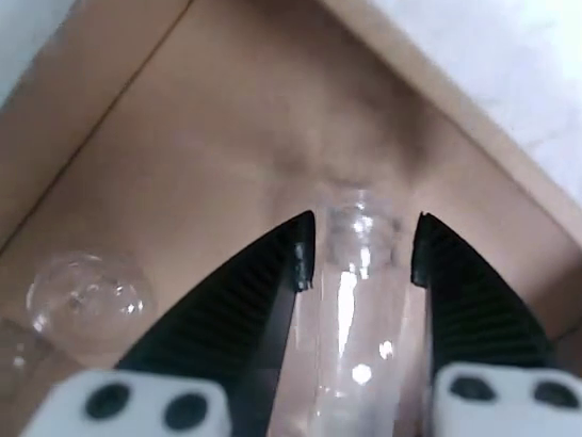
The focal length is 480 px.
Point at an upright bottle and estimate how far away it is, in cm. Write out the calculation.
Position in the image: (84, 293)
Endpoints: (27, 304), (155, 304)
Size in the image = 155 − 27 = 128 px
Actual size ≈ 4.2 cm
Depth = focal length × actual size ÷ size in the image = 480 × 4.2 ÷ 128 = 15.8 cm
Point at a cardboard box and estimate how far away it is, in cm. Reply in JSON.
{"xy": [161, 75], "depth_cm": 13.5}
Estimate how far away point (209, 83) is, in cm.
13.6
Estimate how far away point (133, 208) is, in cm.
14.8
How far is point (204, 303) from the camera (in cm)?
10.0
